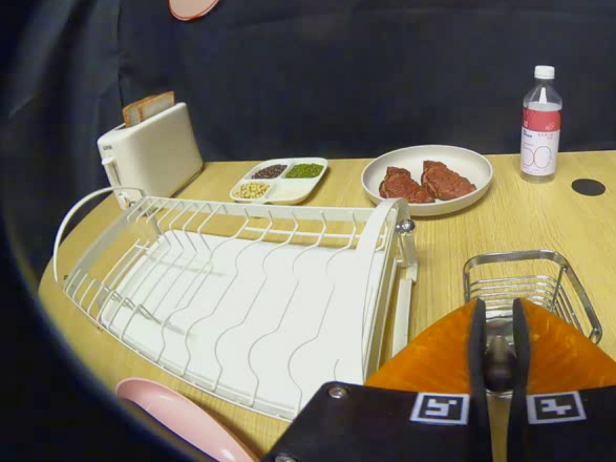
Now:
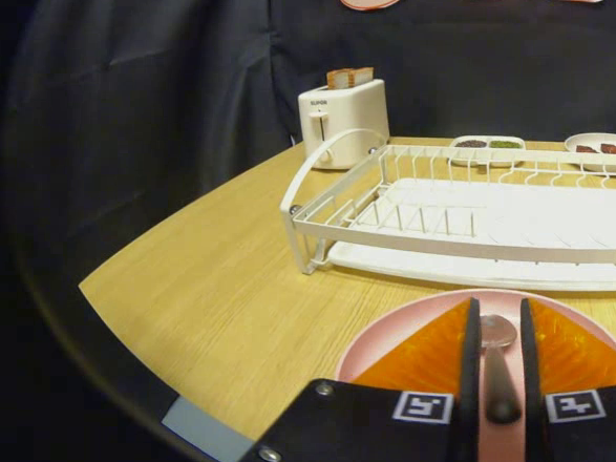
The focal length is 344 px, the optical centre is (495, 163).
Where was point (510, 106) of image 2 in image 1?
[327, 115]
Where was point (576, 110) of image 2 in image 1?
[410, 111]
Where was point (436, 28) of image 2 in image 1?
[247, 31]
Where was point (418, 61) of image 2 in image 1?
[233, 71]
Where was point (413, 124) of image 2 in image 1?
[241, 142]
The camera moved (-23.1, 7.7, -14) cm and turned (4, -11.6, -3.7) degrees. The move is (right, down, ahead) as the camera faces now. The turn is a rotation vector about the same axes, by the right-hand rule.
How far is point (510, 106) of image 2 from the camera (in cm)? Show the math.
In image 1: (327, 115)
Lens distortion: too large to triangulate
Estimated depth ~ 82.3 cm
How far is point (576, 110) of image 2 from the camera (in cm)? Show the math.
In image 1: (410, 111)
Lens distortion: too large to triangulate
Estimated depth ~ 80.5 cm
